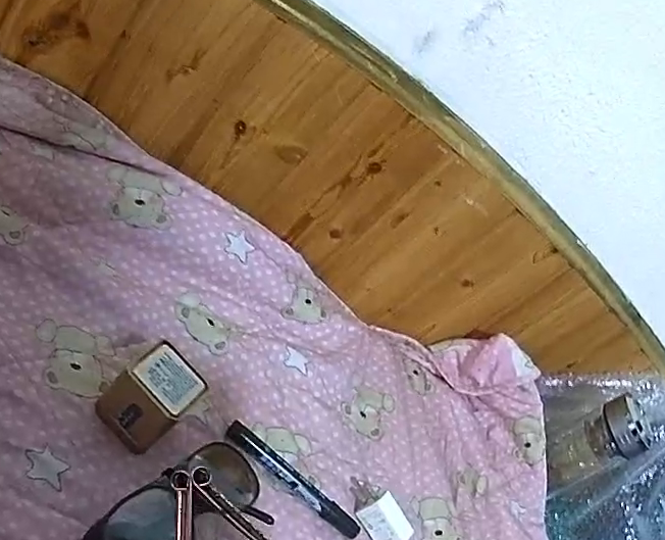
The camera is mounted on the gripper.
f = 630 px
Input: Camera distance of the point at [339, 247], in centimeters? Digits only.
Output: 60.3
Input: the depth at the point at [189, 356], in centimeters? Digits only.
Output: 45.9
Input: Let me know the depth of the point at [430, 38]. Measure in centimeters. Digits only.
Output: 47.7
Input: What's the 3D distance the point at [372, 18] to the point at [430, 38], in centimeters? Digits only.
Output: 4.7
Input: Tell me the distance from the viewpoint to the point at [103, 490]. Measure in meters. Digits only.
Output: 0.341
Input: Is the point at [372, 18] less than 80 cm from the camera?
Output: yes
